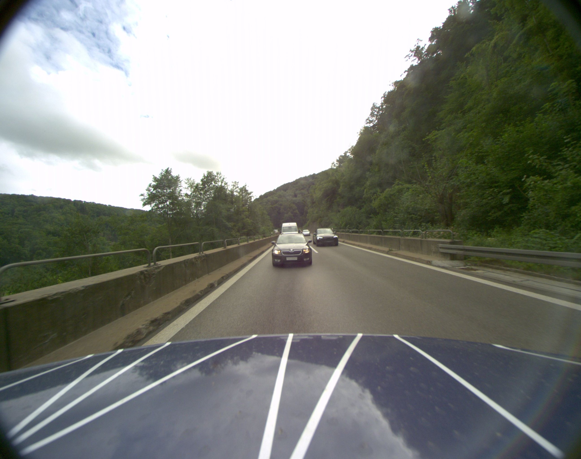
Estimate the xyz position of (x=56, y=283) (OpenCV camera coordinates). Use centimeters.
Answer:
(-4496, 985, 3897)

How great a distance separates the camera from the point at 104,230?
45.3 metres

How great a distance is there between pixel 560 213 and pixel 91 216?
61.2m

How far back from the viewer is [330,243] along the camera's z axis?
19712 mm

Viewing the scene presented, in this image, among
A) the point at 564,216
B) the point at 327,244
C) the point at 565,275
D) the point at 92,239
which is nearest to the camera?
the point at 565,275

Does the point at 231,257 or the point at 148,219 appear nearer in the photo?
the point at 231,257

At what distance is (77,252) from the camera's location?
39.5m

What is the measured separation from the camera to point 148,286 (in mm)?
4228

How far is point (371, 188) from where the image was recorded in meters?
37.9

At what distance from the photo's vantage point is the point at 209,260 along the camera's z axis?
723cm

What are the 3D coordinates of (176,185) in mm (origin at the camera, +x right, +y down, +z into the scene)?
(-27571, -11040, 48926)

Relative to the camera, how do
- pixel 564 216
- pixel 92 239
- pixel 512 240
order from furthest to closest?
1. pixel 92 239
2. pixel 512 240
3. pixel 564 216

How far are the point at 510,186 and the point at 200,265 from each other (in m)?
13.5

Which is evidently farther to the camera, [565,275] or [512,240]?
[512,240]

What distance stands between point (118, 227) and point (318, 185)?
5142cm

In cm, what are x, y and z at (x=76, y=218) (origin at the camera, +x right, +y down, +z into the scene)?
(-4290, -260, 4059)

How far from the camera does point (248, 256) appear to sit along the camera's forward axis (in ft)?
43.3

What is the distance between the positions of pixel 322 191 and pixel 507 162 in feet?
163

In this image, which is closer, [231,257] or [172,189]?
[231,257]

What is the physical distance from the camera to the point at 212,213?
53.5m

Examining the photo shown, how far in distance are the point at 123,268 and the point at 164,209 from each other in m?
21.0

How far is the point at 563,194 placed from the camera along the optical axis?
21.5 ft

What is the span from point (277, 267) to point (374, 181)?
3170 cm
